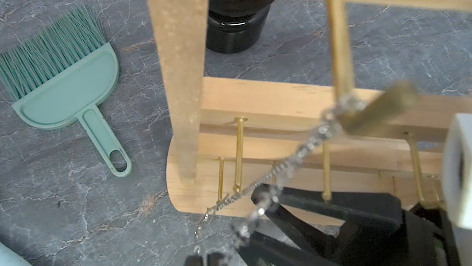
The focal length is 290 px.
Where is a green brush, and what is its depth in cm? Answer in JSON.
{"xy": [57, 73], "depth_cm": 32.9}
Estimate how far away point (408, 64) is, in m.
0.351
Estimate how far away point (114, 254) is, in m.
0.275
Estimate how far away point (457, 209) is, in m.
0.101
